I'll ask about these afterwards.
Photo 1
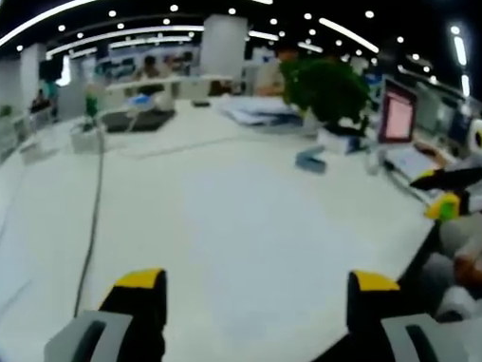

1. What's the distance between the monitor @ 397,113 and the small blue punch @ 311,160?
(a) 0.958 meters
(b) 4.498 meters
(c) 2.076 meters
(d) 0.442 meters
d
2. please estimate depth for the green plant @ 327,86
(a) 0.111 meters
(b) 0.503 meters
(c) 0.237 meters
b
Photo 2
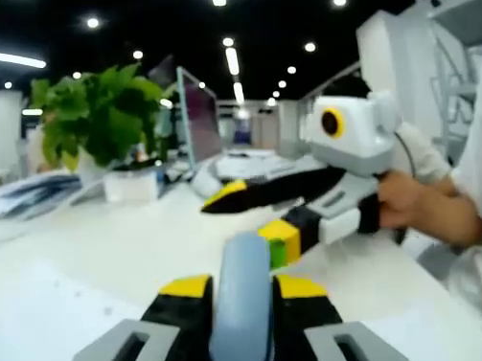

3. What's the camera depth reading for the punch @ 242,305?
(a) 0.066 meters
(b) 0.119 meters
a
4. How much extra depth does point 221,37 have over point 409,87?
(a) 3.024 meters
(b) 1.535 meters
b
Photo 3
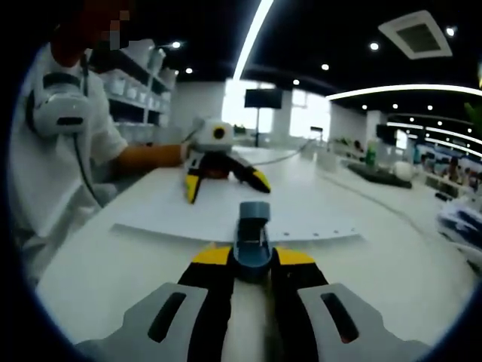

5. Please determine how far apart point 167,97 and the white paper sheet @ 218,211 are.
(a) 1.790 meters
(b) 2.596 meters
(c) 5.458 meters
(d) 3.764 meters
d
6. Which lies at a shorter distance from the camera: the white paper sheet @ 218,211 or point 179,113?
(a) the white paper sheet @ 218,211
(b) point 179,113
a
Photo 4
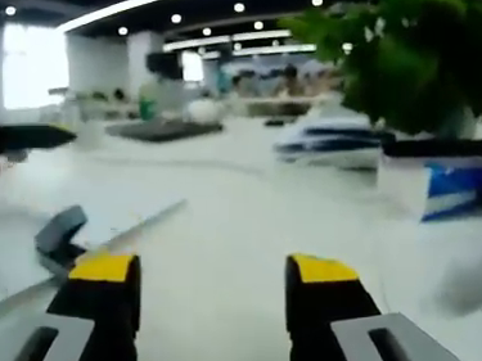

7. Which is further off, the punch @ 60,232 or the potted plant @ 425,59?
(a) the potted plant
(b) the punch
a
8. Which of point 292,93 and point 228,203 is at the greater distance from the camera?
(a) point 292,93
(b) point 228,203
a
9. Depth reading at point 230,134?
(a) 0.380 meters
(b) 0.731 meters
b
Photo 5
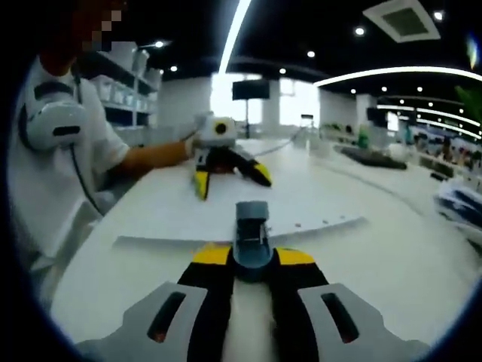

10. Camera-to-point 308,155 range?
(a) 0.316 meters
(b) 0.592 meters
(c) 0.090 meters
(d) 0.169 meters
b
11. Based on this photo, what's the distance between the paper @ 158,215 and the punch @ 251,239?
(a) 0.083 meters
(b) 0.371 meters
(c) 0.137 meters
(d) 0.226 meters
c
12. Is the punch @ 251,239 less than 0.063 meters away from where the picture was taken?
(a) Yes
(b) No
b
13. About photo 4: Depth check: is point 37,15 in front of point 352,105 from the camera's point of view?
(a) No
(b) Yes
a
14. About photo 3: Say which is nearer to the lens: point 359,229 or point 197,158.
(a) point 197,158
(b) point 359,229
b
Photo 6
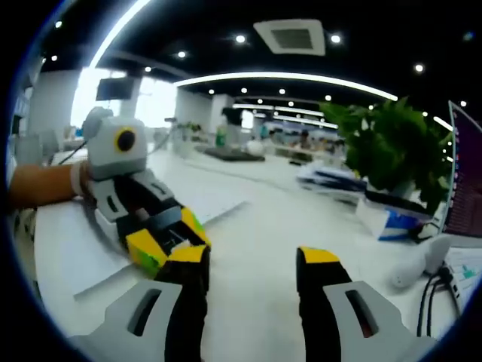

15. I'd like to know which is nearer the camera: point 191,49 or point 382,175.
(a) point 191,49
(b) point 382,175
b
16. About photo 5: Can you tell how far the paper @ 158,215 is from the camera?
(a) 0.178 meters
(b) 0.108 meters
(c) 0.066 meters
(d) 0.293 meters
a
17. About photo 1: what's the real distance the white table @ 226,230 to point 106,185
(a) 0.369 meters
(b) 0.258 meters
b
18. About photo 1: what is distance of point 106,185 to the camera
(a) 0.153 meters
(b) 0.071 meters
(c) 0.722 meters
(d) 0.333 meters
d
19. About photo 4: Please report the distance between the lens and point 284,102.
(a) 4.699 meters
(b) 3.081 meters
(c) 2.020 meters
b
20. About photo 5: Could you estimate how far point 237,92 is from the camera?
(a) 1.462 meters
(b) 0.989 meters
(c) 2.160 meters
c
